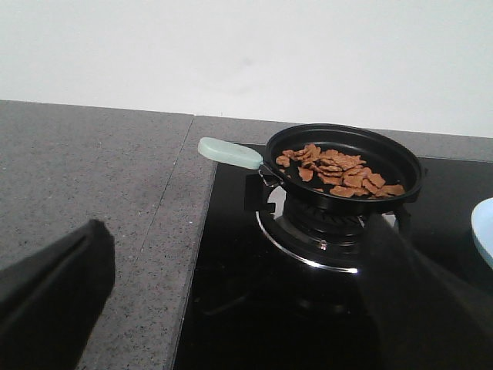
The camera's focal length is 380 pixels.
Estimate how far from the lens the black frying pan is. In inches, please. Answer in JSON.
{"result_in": 17.6}

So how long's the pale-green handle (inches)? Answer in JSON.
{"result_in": 2.5}

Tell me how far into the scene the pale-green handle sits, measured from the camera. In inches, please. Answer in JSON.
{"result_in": 13.4}

